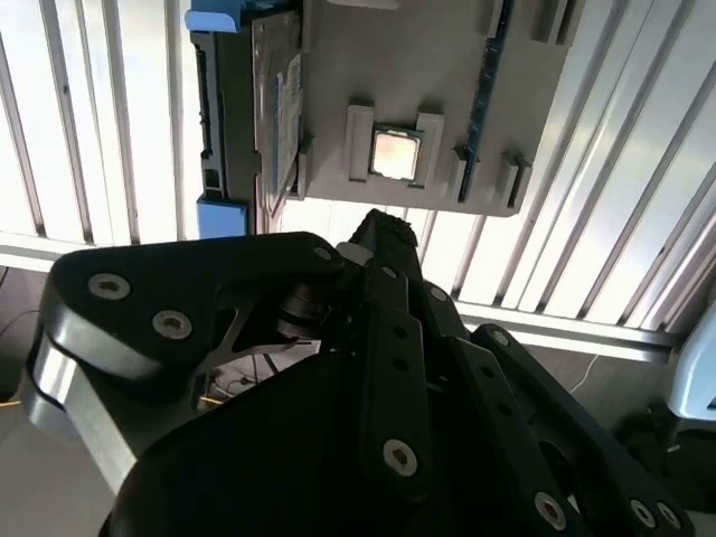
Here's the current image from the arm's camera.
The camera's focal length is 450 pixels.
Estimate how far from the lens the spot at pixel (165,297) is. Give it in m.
Around 0.077 m.
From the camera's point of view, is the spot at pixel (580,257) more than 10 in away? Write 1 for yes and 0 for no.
1
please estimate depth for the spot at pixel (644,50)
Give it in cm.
Close to 28.8 cm.
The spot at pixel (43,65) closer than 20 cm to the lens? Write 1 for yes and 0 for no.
0
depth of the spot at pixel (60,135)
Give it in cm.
33.0 cm from the camera.
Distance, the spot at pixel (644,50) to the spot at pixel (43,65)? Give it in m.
Roughly 0.407 m.
